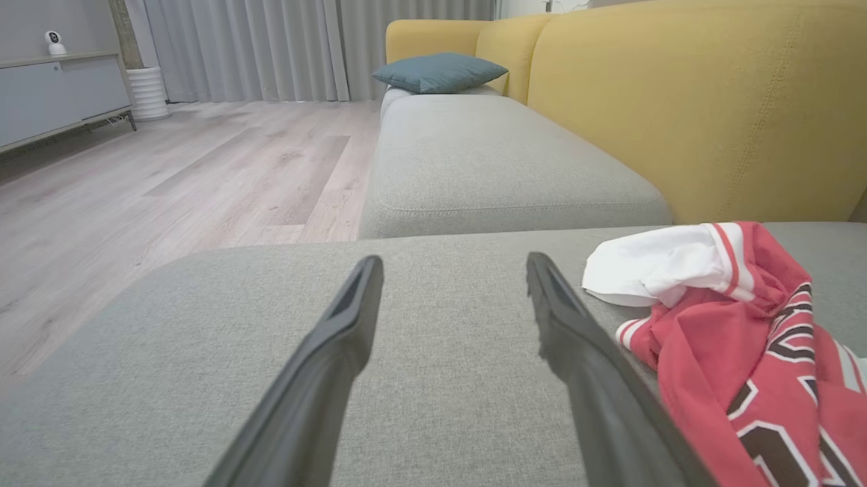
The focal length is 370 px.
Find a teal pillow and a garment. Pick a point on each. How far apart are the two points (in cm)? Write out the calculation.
Teal pillow: pixel (443, 72), depth ~ 160.2 cm
Garment: pixel (790, 417), depth ~ 15.8 cm
Gap in the image plane ~ 81.5 cm
Depth gap = 160.2 - 15.8 = 144.4 cm
Straight-line distance = sqrt(gap in the image plane**2 + depth gap**2) = sqrt(81.5**2 + 144.4**2) = 165.8 cm
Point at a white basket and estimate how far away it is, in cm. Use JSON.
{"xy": [151, 110], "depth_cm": 263.5}
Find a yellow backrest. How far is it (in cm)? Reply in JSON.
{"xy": [740, 91], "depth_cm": 56.2}
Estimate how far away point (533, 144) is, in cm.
82.2
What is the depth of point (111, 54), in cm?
219.6
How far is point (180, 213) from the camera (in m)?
1.316
